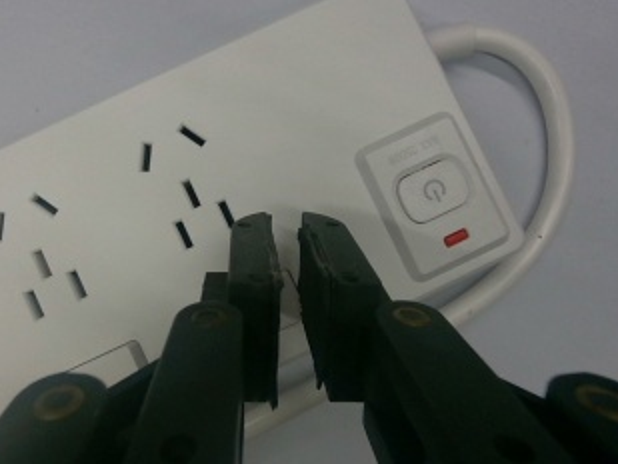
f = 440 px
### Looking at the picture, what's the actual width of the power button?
Roughly 18 millimetres

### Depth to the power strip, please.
Roughly 116 millimetres

